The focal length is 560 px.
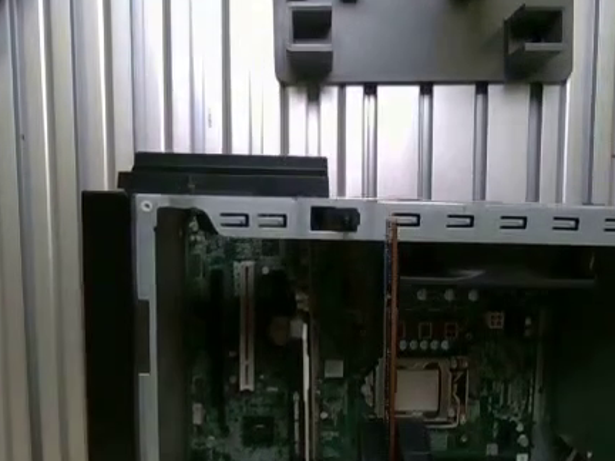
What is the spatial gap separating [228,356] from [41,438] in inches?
6.14

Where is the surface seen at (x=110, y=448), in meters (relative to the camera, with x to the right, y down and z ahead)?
(-0.082, 0.091, 0.233)

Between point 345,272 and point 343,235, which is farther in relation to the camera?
point 345,272

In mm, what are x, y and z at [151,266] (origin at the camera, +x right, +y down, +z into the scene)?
(-64, 15, 234)

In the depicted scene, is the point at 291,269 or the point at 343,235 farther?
the point at 291,269

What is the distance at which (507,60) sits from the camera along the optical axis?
38.1 cm

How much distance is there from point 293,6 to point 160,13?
0.330 feet

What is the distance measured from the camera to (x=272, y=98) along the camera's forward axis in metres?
0.39

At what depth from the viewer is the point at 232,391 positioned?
0.39 metres

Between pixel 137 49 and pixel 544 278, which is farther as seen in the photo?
pixel 137 49

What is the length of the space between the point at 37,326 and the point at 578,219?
358 mm

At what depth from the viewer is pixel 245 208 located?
22.5cm

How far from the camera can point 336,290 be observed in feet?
1.27

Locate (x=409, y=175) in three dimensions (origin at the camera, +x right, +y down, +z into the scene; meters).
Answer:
(0.071, -0.038, 0.393)

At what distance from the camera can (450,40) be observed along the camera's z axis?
38.5cm

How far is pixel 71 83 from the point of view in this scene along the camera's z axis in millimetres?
394

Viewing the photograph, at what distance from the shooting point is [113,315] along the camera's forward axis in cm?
23.1

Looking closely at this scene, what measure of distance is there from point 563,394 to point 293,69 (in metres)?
0.28

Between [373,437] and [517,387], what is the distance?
0.28 m

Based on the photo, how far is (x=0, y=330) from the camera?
0.41 m
